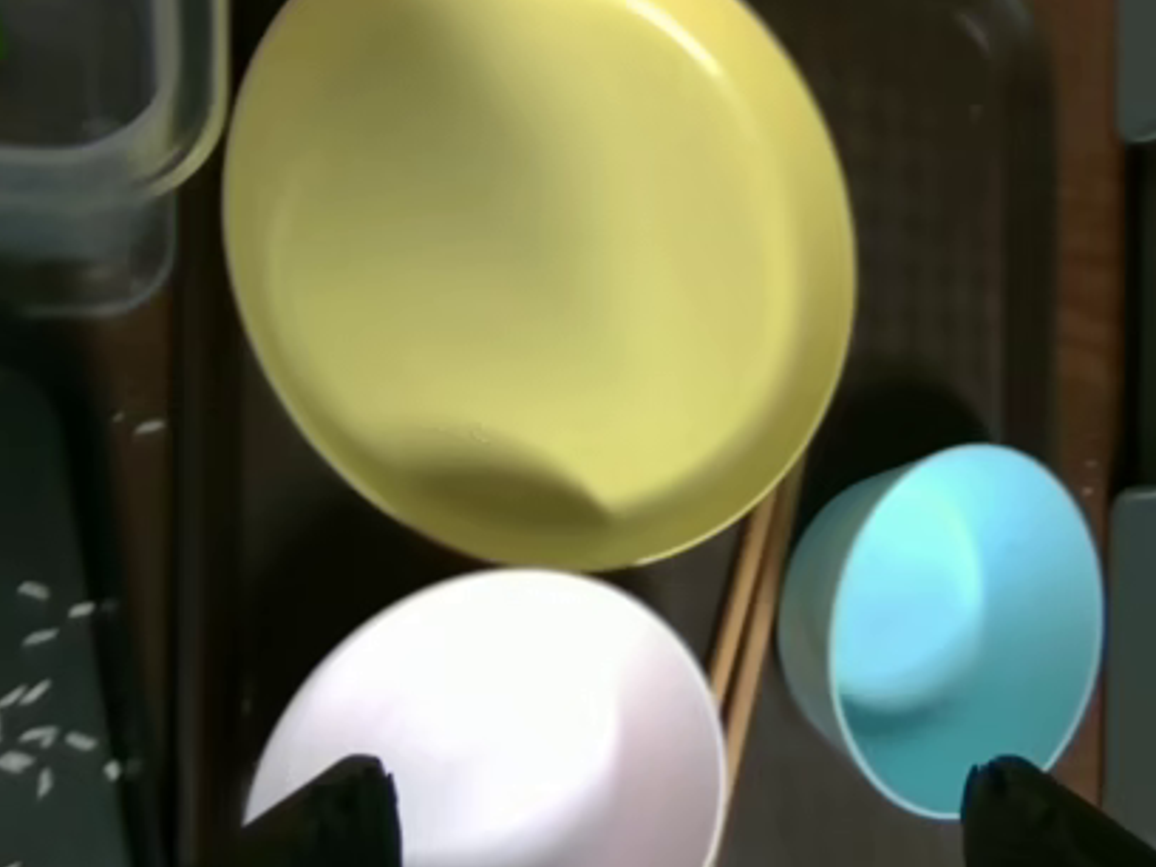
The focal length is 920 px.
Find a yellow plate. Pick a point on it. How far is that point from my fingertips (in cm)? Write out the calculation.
Where the fingertips would meet: at (670, 807), depth ~ 9.5 cm
Yellow plate: at (542, 236), depth ~ 27.1 cm
Ahead = object depth - fingertip depth = 27.1 - 9.5 = 17.6 cm
Right of the fingertips ~ -3.9 cm
Down from the fingertips ~ -10.6 cm
Distance = sqrt(ahead**2 + right**2 + down**2) = sqrt(17.6**2 + (-3.9)**2 + (-10.6)**2) = 20.9 cm
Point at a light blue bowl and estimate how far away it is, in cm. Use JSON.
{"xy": [944, 602], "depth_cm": 35.1}
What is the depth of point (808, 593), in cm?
29.0
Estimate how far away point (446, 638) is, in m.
0.246
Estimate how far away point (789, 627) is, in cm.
30.1
